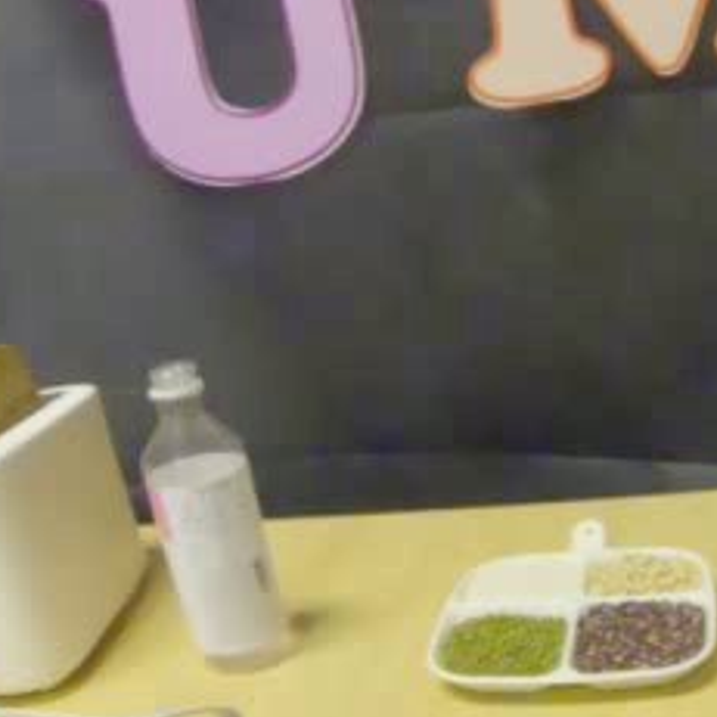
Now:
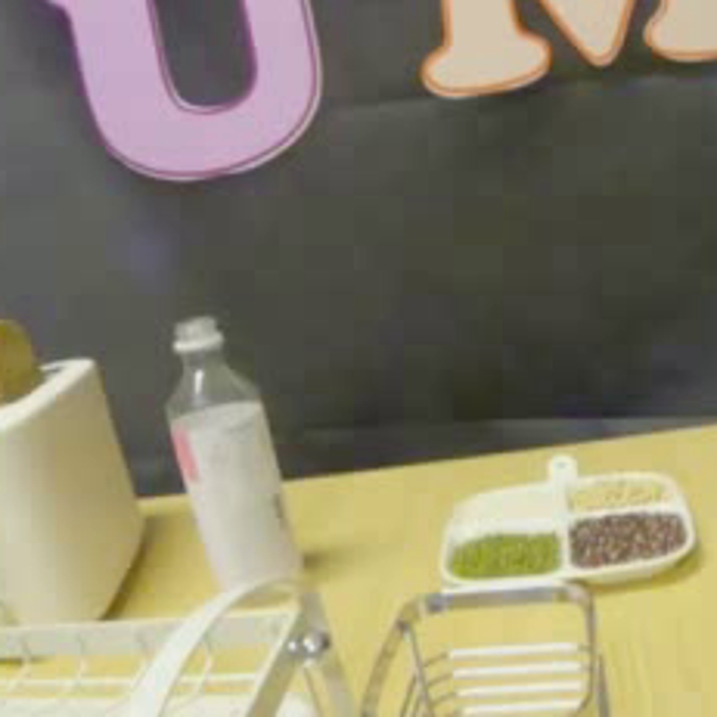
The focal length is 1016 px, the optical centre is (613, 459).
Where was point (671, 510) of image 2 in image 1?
[697, 602]
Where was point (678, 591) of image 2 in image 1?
[688, 706]
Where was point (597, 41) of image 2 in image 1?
[663, 49]
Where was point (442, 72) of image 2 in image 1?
[490, 79]
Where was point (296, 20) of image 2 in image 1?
[338, 19]
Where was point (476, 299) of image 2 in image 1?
[525, 329]
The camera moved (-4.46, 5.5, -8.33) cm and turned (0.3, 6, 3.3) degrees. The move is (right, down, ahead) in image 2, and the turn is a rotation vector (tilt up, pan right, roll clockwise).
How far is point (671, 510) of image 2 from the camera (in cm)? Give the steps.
Same point in image 1: (697, 602)
Lens distortion: too large to triangulate
Estimated depth: about 65.4 cm
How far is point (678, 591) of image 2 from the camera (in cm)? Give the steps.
Same point in image 1: (688, 706)
Lens distortion: too large to triangulate
Estimated depth: about 56.9 cm
